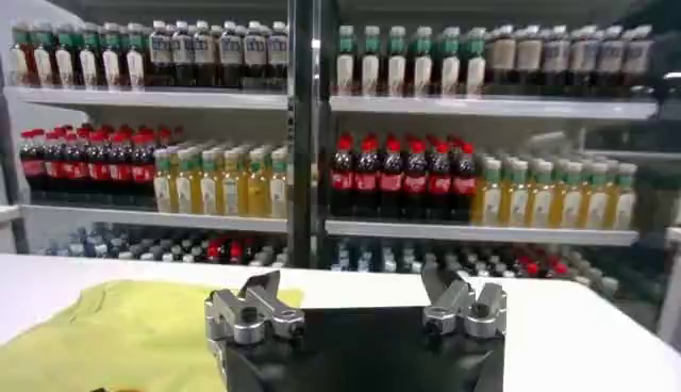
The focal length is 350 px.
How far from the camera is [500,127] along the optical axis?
4.195 ft

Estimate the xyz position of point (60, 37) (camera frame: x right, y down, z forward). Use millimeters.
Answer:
(-855, -494, 1047)

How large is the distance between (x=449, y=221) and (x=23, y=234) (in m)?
2.169

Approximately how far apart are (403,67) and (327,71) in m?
0.219

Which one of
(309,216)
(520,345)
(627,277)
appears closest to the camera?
(520,345)

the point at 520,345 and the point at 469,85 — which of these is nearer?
the point at 520,345

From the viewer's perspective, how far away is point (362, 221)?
1027 mm

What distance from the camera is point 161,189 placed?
3.504 feet

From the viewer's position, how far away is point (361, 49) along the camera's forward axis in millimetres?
1010

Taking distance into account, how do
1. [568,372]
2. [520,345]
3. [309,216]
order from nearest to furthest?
[568,372], [520,345], [309,216]

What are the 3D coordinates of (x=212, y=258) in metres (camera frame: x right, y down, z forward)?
(-0.413, 0.172, 1.098)

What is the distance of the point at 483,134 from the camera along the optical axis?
4.233ft

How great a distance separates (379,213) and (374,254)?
209mm

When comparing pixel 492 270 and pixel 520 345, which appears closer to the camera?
pixel 520 345

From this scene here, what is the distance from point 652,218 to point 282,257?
1.056m

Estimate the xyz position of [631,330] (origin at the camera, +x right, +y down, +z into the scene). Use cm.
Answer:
(33.8, 15.0, 41.1)

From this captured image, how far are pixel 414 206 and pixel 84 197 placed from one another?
102.6 centimetres

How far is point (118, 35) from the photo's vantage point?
40.78 inches

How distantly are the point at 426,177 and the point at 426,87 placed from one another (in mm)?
252

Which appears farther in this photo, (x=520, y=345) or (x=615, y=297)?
(x=615, y=297)

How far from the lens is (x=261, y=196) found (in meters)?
1.063

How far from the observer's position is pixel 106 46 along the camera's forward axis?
1.041m

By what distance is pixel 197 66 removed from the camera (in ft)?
3.410
